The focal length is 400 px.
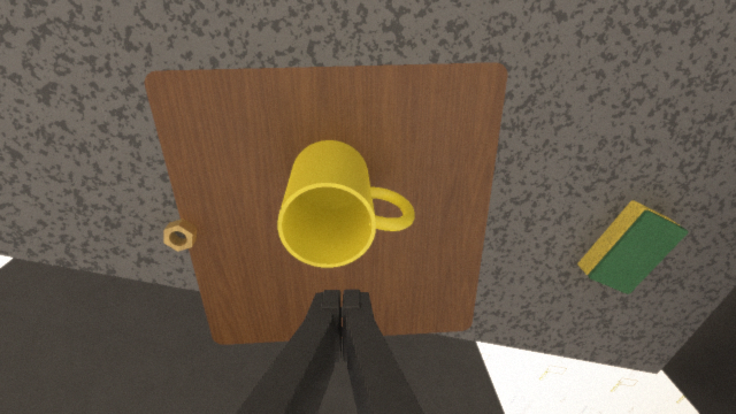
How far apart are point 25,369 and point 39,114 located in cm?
53.3

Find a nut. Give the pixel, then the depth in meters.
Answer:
(175, 239), 0.383 meters

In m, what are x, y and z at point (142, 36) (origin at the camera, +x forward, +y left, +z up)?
(0.307, 0.175, 0.132)

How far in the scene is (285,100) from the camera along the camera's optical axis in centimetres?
33.5

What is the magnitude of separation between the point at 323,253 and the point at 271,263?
11.8 cm

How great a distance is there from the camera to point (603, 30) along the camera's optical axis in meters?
0.325

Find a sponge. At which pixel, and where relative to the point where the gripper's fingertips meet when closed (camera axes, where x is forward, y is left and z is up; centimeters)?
(631, 247), offset (22.2, -27.6, 0.7)

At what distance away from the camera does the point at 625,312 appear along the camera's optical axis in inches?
18.68

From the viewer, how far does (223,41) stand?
0.312 meters

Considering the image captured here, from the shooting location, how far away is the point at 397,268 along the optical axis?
424 millimetres

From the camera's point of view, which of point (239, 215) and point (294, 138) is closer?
point (294, 138)

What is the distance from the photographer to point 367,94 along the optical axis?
0.337 metres

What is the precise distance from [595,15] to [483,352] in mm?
1379

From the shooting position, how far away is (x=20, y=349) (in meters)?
0.661

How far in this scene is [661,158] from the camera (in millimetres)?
382

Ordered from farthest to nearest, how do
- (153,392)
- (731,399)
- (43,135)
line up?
1. (153,392)
2. (731,399)
3. (43,135)

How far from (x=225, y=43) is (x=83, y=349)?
2.169 feet

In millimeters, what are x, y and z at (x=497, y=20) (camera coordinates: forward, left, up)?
(317, -104, 150)

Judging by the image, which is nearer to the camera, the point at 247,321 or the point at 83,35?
the point at 83,35

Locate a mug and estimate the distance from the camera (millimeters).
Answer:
[334, 212], 376 millimeters
